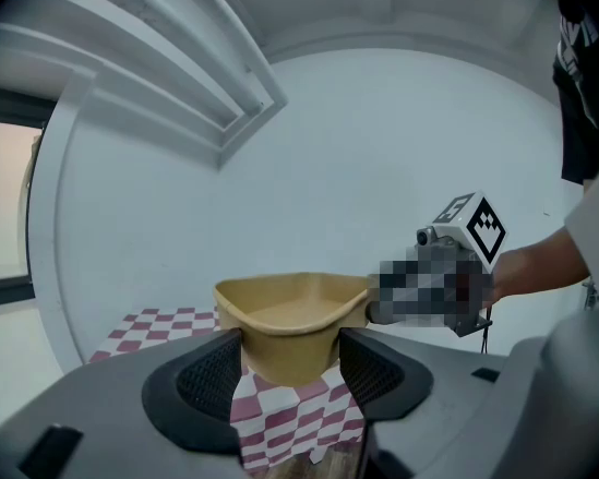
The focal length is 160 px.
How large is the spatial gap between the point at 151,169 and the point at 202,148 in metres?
0.416

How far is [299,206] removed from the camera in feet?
3.009

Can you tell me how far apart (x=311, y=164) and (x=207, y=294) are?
1.115m

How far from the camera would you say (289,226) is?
3.071ft

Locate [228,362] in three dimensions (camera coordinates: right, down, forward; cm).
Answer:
(-3.4, 5.9, 6.3)

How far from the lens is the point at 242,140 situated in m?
1.048

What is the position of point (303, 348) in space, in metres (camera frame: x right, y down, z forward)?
(0.003, 0.058, 0.077)

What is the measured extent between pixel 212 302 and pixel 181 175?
3.003 feet

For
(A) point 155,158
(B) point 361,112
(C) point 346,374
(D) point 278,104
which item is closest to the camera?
(C) point 346,374

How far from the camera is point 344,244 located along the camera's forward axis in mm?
843

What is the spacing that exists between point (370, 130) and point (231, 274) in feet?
4.077

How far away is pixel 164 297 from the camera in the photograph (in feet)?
2.413

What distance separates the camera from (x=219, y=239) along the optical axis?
1104 mm

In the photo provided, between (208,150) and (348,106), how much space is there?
0.967m

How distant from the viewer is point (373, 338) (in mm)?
67

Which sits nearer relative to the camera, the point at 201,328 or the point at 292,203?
the point at 201,328

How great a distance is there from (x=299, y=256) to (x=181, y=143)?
1003 millimetres

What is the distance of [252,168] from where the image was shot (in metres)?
1.017

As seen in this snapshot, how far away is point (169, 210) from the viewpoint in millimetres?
779

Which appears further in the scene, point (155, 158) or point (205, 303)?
point (205, 303)

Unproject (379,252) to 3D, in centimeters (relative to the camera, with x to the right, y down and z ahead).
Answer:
(40.3, 6.3, 78.9)

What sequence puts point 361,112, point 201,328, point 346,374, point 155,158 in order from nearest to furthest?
point 346,374, point 201,328, point 155,158, point 361,112
